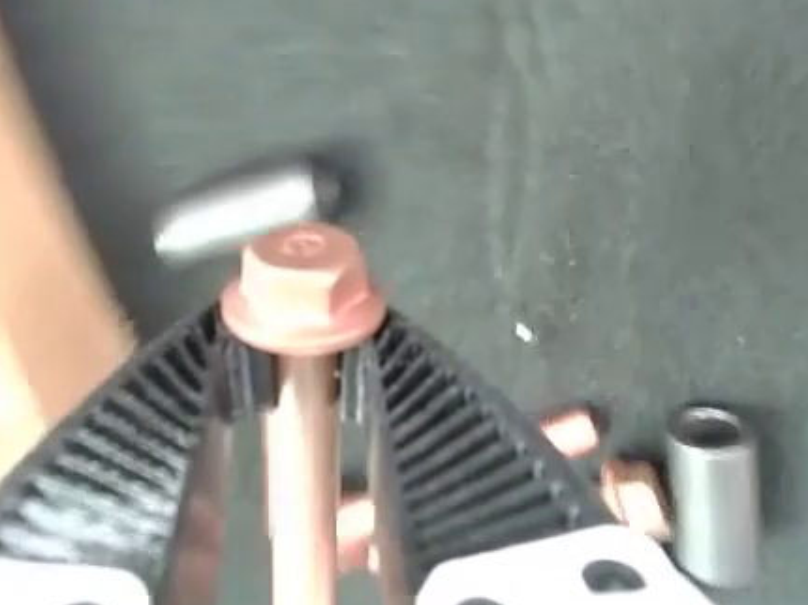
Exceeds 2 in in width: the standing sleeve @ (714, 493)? No.
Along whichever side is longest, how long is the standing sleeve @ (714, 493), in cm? 4.0 cm.
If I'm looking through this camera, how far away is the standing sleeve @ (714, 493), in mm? 191 mm.
